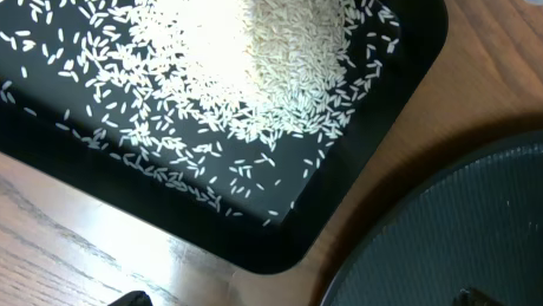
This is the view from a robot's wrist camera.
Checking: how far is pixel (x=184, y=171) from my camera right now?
Depth: 24.7 cm.
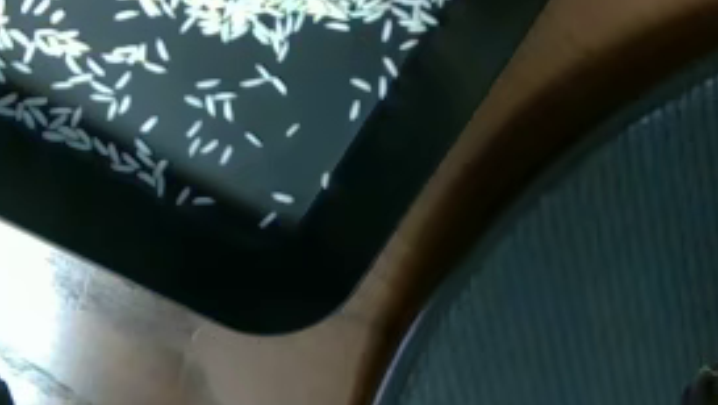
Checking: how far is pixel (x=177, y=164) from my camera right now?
Depth: 25.0 cm.
